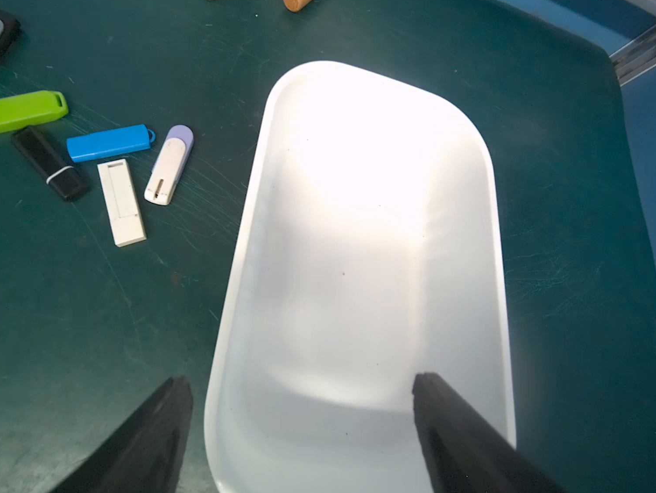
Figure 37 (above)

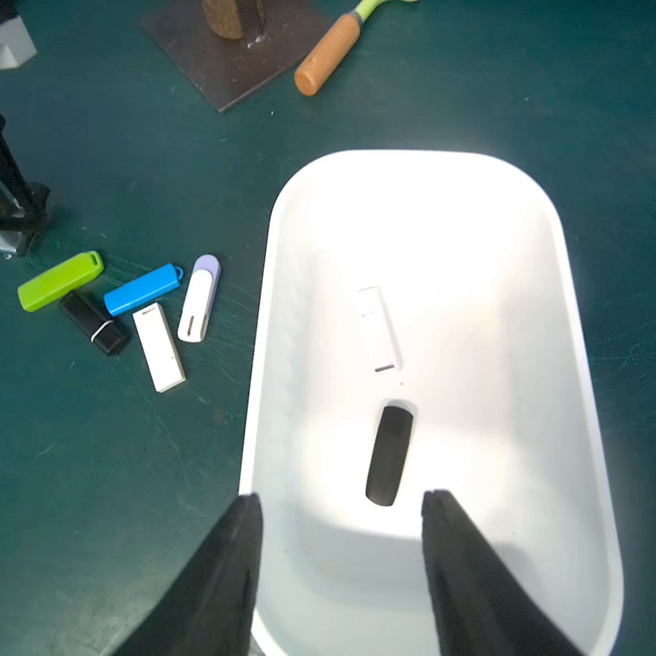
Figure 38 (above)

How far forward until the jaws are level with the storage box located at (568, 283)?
127 mm
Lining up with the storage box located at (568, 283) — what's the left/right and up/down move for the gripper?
128 mm to the right / 13 mm up
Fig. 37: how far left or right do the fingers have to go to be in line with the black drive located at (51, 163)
170 mm to the left
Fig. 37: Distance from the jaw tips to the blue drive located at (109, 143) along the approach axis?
159 mm
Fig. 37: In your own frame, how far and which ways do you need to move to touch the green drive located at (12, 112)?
200 mm to the left / 67 mm up / 155 mm forward
